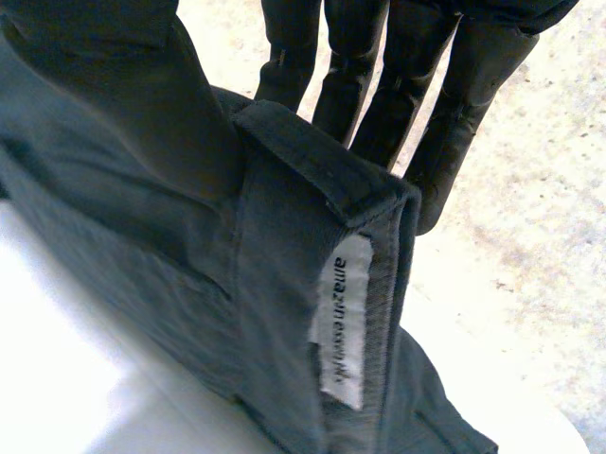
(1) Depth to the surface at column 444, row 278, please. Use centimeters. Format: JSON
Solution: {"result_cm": 68.7}
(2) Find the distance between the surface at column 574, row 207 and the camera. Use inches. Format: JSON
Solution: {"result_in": 23.3}
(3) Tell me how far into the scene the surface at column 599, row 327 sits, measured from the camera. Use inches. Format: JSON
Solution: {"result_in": 23.5}
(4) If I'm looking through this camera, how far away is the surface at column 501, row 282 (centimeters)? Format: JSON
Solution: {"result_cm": 64.9}
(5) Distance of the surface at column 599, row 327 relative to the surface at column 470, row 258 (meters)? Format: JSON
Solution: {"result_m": 0.220}
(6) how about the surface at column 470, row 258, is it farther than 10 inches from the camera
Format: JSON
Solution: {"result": true}
